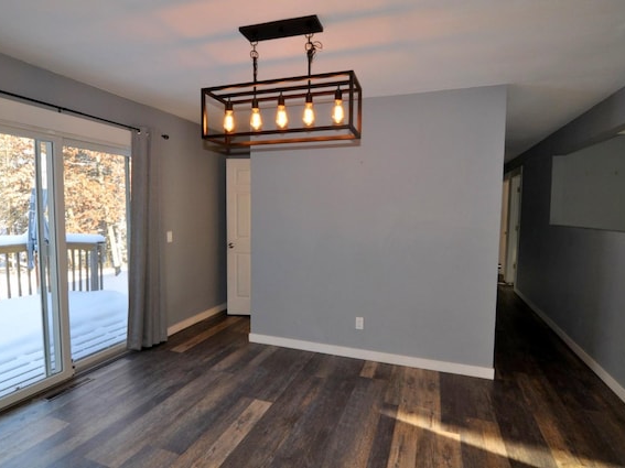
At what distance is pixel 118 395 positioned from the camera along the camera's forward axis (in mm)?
2733

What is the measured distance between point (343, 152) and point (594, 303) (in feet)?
9.20

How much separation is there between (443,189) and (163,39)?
98.8 inches

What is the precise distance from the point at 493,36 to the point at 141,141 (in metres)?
3.09

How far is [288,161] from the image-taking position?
12.1ft

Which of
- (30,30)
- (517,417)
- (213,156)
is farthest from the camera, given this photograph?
(213,156)

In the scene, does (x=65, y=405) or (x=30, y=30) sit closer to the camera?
(x=30, y=30)

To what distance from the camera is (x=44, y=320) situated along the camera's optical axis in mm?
2877

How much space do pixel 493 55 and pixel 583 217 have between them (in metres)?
2.78

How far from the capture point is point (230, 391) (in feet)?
9.32

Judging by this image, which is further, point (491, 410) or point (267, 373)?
point (267, 373)

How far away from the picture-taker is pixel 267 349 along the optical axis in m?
3.72

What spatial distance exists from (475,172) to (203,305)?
3608mm

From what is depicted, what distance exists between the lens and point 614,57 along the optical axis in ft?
8.03

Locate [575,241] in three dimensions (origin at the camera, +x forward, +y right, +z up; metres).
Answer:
(3.89, 2.86, -0.08)

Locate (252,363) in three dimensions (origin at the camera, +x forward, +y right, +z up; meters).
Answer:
(3.36, -0.58, -1.26)

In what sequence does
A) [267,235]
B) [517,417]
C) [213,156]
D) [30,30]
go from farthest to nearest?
[213,156] → [267,235] → [517,417] → [30,30]

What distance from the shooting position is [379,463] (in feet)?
6.86

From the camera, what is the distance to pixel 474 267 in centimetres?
316

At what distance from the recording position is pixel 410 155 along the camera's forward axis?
3.28 m

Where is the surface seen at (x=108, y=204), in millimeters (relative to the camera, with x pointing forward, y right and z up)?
(3452, -2052, 299)

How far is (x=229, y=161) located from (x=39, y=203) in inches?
92.3

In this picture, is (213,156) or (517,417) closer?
(517,417)
